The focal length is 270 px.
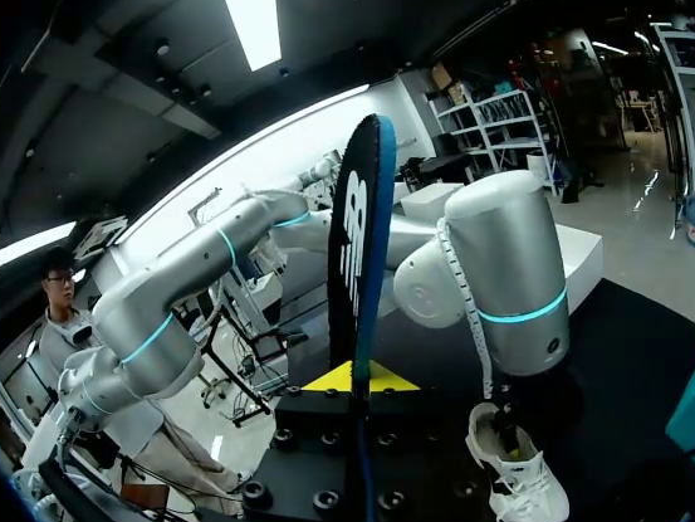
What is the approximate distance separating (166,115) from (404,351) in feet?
11.340

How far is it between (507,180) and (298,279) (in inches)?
64.89

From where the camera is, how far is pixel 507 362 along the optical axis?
210 millimetres

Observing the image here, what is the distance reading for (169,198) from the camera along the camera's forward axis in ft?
13.340

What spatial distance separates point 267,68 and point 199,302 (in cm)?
368.6

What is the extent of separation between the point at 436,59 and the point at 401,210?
3985 millimetres

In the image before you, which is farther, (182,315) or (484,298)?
(182,315)

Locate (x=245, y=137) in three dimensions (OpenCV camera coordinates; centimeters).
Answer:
(-180.4, -215.3, 403.4)

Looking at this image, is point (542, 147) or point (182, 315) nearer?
point (542, 147)

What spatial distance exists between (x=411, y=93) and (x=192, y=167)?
171.29 inches

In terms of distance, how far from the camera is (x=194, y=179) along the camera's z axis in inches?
159.90

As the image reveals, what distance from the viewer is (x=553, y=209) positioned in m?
2.338

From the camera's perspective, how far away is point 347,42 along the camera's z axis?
3.461m

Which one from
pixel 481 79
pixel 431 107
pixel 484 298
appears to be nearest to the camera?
pixel 484 298

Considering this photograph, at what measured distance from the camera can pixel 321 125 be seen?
4.300 meters

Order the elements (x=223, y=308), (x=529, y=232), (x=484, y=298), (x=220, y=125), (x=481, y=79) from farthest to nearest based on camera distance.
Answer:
1. (x=220, y=125)
2. (x=481, y=79)
3. (x=223, y=308)
4. (x=484, y=298)
5. (x=529, y=232)

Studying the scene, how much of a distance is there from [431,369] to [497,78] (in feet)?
11.429

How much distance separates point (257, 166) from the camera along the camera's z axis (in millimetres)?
4297

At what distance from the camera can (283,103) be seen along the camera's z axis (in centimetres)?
405.1

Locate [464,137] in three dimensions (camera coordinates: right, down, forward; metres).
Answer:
(2.202, -2.378, 4.309)

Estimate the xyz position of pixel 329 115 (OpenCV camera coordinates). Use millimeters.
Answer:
(-348, -2646, 4278)

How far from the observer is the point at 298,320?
126.4 cm
